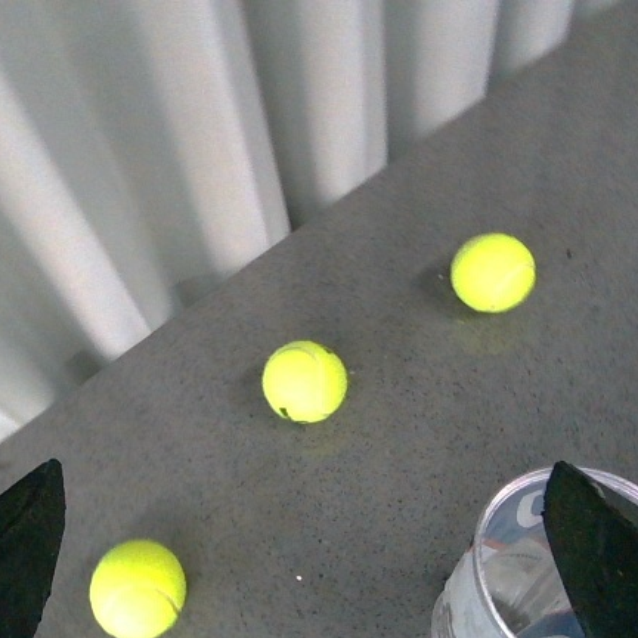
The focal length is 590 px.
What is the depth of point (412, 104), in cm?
66.9
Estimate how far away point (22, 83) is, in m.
0.403
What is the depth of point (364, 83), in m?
0.581
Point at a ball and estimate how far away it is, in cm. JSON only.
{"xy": [138, 582], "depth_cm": 39.9}
